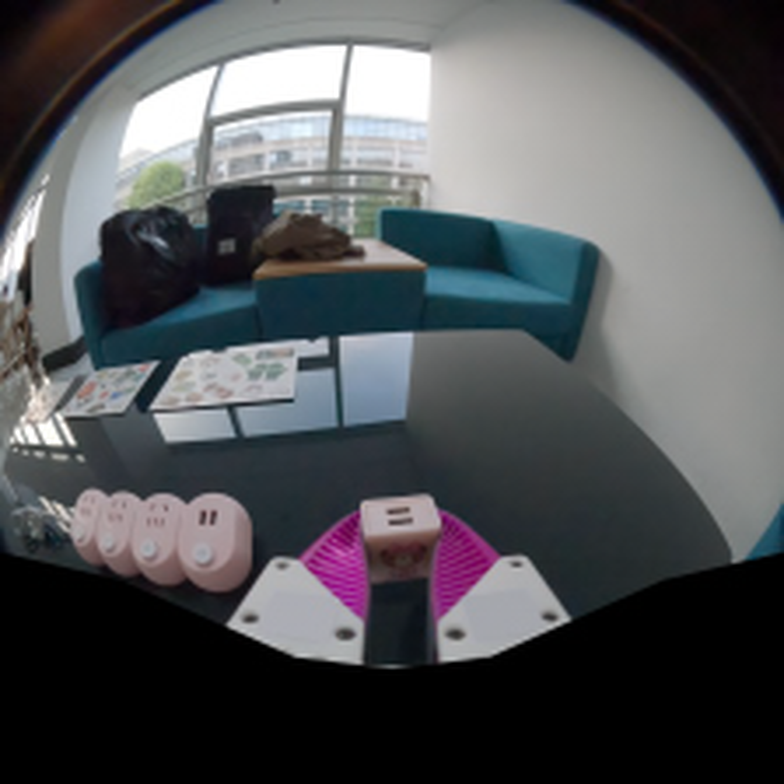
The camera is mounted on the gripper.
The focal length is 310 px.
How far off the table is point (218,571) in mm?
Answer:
It's 30 mm up.
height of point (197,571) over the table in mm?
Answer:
It's 31 mm up.
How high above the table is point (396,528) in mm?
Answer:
It's 86 mm up.
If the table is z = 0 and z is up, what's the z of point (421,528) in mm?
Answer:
Its height is 88 mm.
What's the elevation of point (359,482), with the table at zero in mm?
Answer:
Its height is 0 mm.
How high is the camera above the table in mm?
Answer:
It's 205 mm up.
